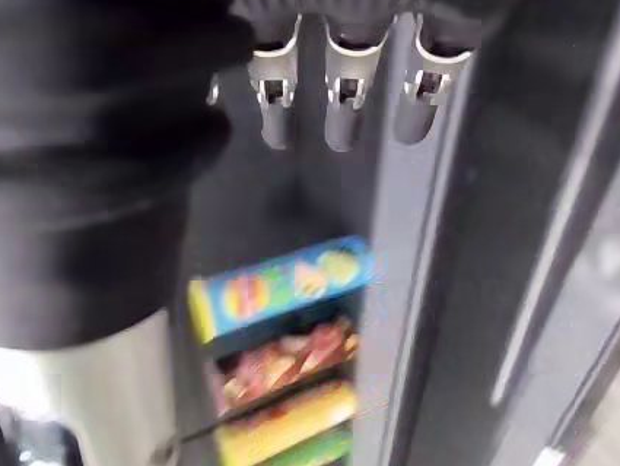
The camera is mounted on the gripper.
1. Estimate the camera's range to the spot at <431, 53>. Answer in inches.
4.5 inches
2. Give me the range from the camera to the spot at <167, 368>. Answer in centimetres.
7.4 centimetres
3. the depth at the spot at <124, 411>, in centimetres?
6.8 centimetres
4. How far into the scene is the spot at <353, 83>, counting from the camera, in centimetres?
15.2 centimetres
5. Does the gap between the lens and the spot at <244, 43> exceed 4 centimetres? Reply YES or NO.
YES
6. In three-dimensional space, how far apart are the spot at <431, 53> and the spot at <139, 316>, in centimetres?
9.6 centimetres
